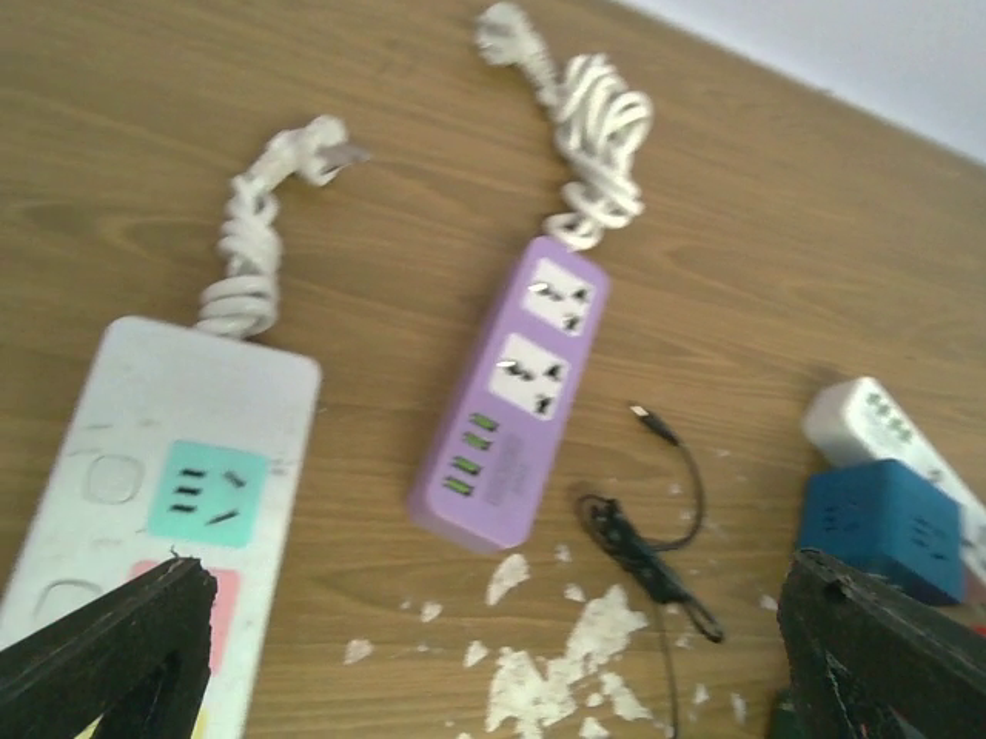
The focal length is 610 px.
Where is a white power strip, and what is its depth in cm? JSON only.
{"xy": [182, 453], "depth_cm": 21.6}
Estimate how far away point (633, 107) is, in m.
0.371
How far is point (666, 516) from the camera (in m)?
0.326
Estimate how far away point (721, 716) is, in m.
0.299
